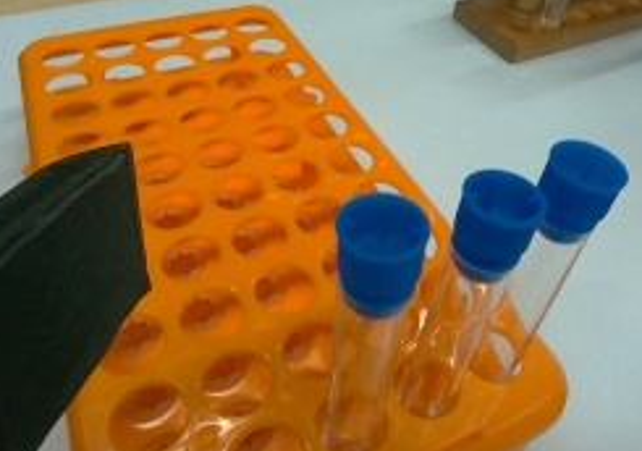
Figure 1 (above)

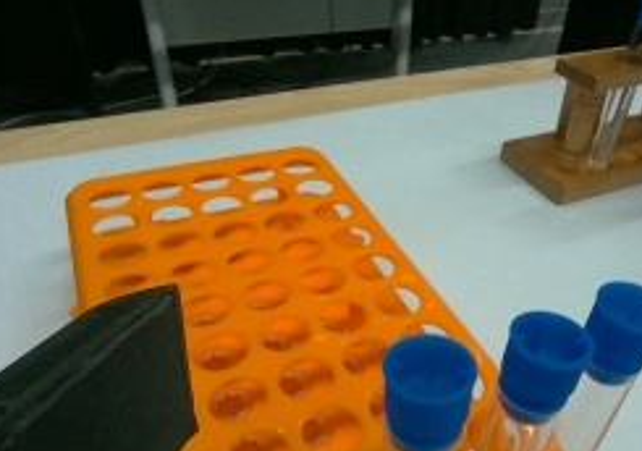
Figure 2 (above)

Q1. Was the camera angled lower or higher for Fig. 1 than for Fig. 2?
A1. Lower

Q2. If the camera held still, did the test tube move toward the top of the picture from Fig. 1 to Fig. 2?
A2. No

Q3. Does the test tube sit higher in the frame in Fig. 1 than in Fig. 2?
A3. Yes

